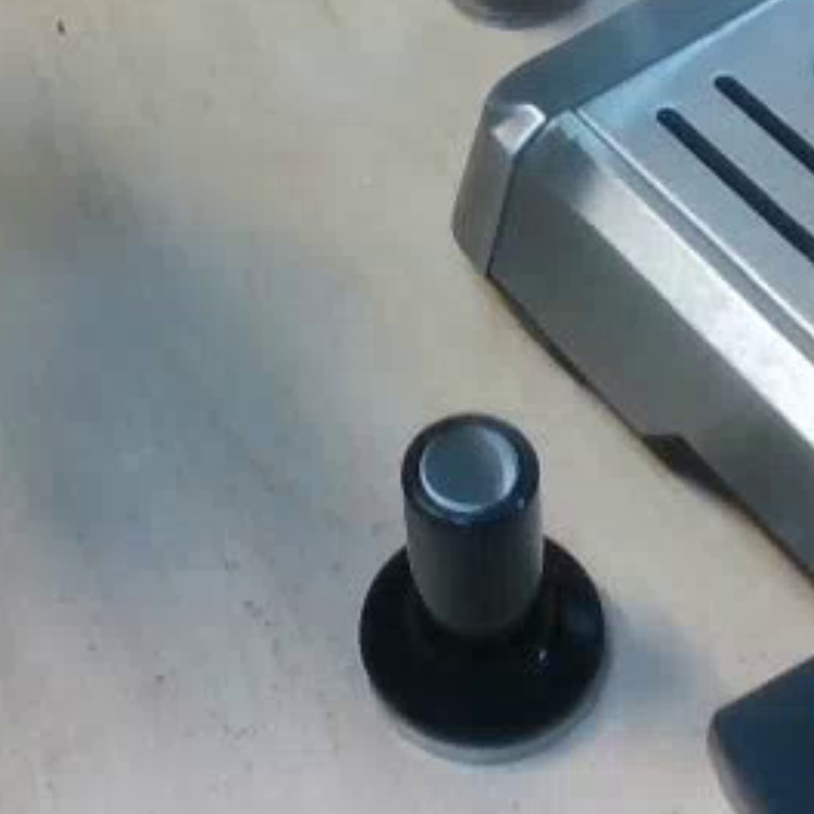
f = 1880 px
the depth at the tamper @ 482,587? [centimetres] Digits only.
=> 35
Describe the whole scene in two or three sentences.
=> A black tamper-like tool with a cylindrical handle and a wide round base stands on a pale, speckled surface. To its upper right is the corner of a brushed-metal appliance with dark slots in its top. Parts of other dark objects show at the top edge and in the lower right corner.
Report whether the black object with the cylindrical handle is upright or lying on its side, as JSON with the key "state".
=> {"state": "upright"}
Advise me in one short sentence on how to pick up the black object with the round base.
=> Grip it around its upright cylindrical handle and lift it straight up.
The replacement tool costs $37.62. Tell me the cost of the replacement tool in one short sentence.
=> The replacement tool costs $37.62.
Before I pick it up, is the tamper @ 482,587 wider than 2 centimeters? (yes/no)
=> Yes
